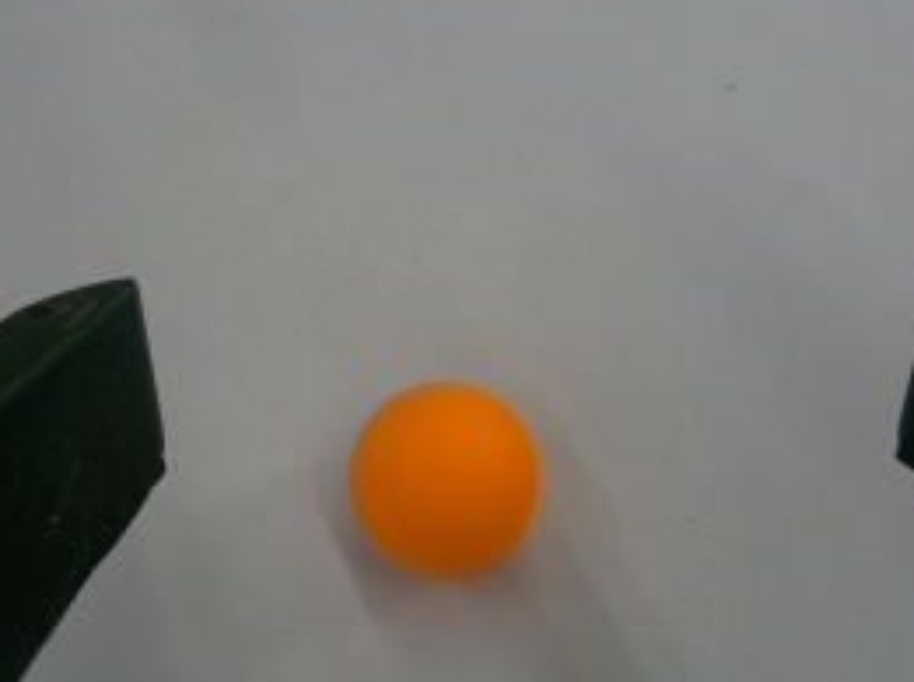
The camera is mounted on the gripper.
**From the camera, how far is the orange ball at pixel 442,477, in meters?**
0.149 m from the camera.

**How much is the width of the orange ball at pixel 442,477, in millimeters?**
About 39 mm.

